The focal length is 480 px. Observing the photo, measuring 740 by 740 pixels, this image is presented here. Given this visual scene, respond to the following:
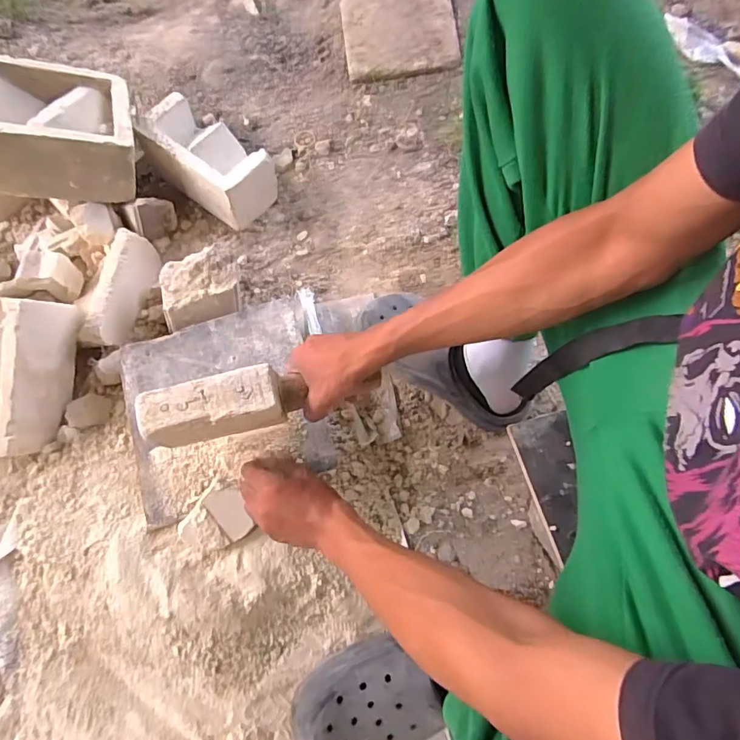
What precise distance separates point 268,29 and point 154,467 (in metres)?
0.866

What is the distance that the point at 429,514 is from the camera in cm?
65.6

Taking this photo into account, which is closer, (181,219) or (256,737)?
(256,737)

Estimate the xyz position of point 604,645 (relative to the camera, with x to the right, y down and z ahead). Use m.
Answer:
(0.123, 0.145, 0.255)

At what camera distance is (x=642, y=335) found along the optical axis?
15.20 inches

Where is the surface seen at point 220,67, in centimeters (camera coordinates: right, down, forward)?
(-27.6, -55.8, 89.1)

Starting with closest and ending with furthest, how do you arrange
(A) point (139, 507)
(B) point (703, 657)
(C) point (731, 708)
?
1. (C) point (731, 708)
2. (B) point (703, 657)
3. (A) point (139, 507)

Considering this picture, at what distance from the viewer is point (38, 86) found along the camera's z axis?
0.721m

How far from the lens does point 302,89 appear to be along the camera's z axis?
0.881 meters

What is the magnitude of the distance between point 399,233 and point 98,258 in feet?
1.554

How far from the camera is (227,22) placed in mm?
948

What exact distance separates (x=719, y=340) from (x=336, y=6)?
954mm

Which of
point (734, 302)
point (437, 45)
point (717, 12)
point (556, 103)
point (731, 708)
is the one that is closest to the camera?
point (731, 708)

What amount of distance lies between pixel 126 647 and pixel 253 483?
0.821 ft

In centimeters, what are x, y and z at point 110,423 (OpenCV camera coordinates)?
(-35.4, 7.3, 66.0)

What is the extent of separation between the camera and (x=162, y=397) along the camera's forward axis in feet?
1.562

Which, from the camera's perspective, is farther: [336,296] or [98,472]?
[336,296]

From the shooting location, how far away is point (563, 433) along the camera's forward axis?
55.7cm

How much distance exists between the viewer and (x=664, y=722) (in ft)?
0.651

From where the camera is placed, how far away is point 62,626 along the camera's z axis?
56.0 centimetres

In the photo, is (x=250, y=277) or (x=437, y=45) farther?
(x=437, y=45)

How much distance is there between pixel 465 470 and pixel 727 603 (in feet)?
1.349

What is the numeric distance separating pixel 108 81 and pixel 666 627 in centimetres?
95.3
